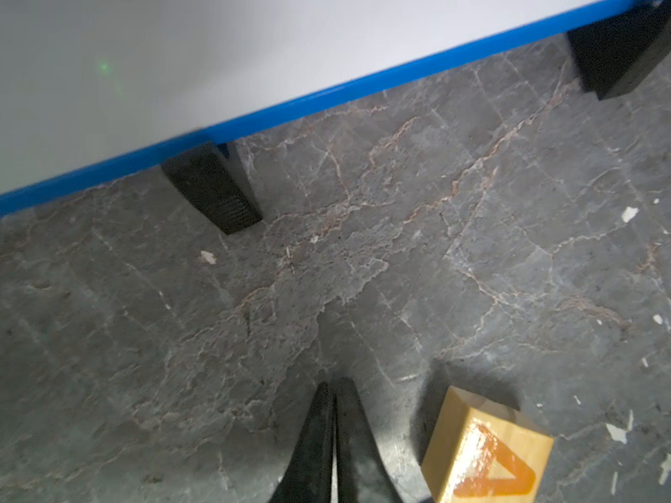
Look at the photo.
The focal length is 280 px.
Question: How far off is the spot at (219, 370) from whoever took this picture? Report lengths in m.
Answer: 0.096

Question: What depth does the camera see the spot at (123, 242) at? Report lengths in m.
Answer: 0.092

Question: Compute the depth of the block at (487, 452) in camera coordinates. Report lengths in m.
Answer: 0.087

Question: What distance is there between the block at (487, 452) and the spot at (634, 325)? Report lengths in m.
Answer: 0.074

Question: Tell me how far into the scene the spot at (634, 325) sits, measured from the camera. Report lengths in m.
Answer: 0.105

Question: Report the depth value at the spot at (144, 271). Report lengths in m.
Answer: 0.093

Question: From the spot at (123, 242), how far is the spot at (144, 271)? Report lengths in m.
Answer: 0.011

